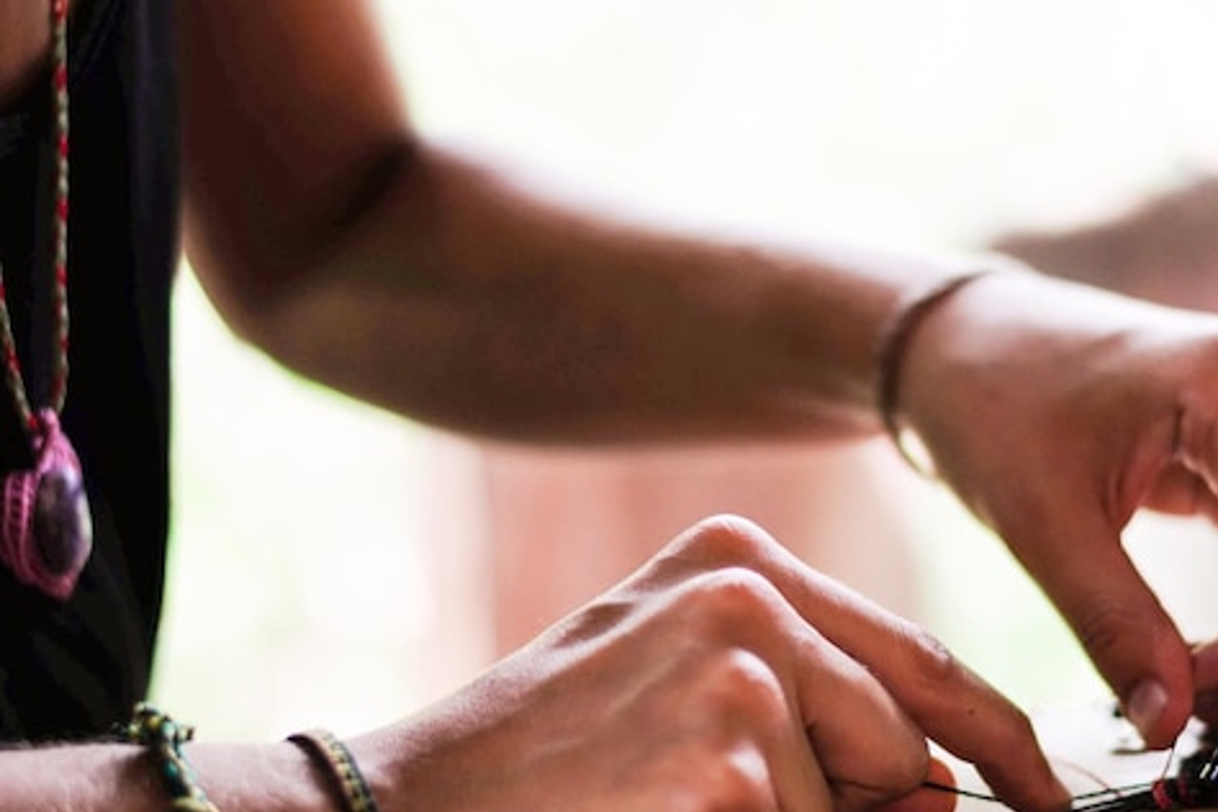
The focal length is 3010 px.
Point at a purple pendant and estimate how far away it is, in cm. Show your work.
Location: (62, 520)
Endpoints: (60, 463), (65, 574)
Apparent size = sqrt((65 - 60)^2 + (574 - 463)^2) = 111 px
Actual size ≈ 2.9 cm
Depth = focal length * actual size / apparent size = 3010 * 2.9 / 111 = 78.6 cm
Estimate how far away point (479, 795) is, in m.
0.645
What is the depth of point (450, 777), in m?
0.650
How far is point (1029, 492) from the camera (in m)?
0.843
